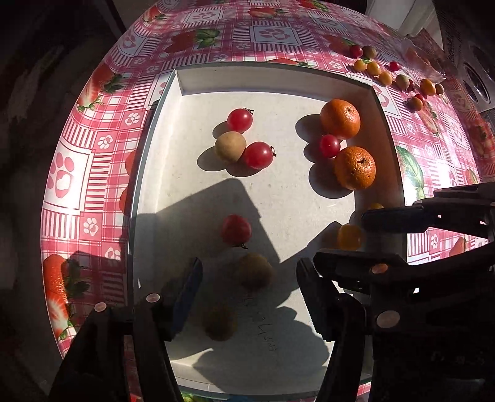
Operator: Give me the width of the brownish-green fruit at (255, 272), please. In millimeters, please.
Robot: 24
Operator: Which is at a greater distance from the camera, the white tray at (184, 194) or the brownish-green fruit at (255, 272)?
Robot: white tray
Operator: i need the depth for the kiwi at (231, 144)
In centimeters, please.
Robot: 13.8
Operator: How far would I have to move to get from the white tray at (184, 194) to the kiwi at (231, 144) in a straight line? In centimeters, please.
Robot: 5.7
